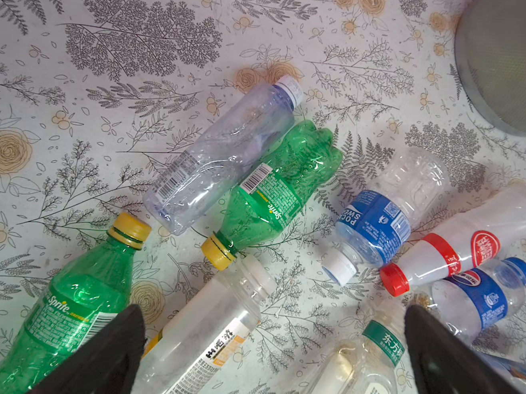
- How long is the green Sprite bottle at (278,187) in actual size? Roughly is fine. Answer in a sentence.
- At its longest, the green Sprite bottle at (278,187) measures roughly 160mm.
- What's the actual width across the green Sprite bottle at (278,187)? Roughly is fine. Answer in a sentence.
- To fit around the green Sprite bottle at (278,187), the fingers should spread 56mm.
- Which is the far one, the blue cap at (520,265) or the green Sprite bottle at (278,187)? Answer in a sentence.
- Checking the blue cap at (520,265) against the green Sprite bottle at (278,187), the farther from the camera turns out to be the blue cap.
